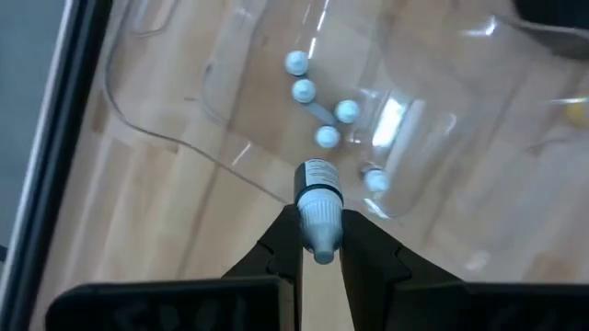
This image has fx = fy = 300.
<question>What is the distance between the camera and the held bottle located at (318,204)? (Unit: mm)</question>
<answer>98 millimetres</answer>
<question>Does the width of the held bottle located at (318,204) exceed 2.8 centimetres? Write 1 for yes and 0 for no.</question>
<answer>0</answer>
